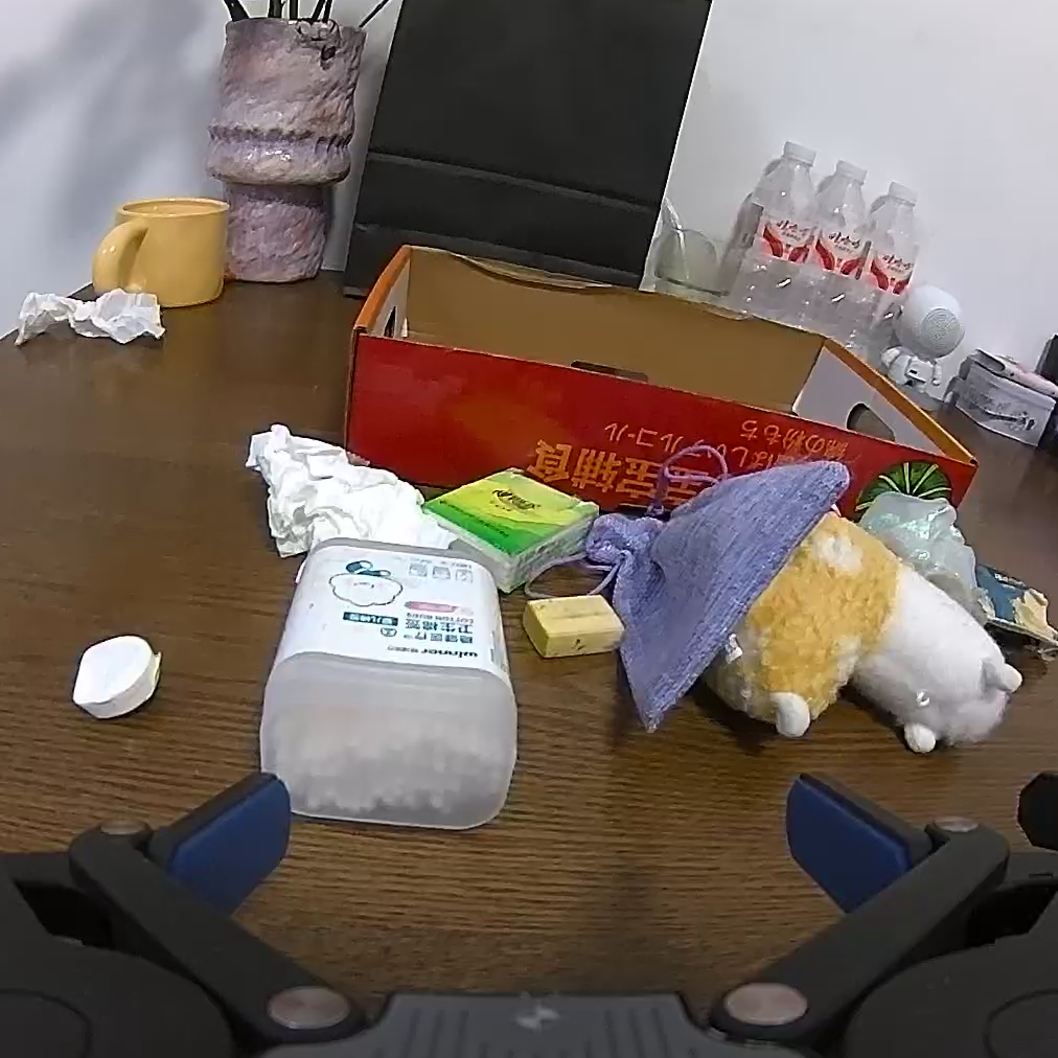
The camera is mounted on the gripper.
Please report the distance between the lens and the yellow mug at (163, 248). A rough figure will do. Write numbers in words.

fifty centimetres

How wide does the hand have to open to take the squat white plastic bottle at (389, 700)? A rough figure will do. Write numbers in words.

six centimetres

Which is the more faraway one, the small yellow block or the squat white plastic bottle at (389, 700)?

the small yellow block

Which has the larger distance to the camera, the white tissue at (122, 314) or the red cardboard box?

the white tissue

